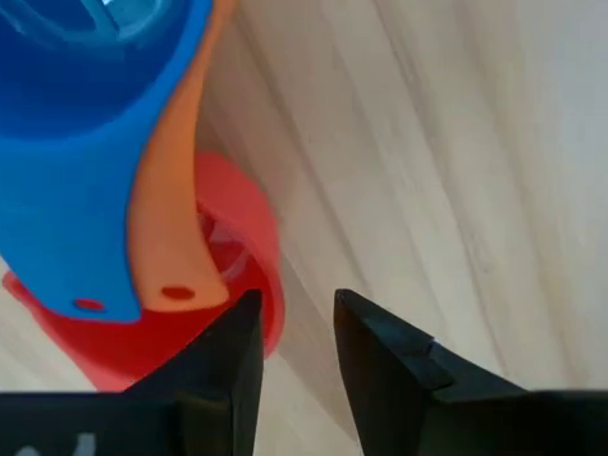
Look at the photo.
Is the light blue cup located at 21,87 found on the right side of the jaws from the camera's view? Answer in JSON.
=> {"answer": false}
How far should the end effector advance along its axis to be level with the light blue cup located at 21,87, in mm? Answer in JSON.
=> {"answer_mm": 7}
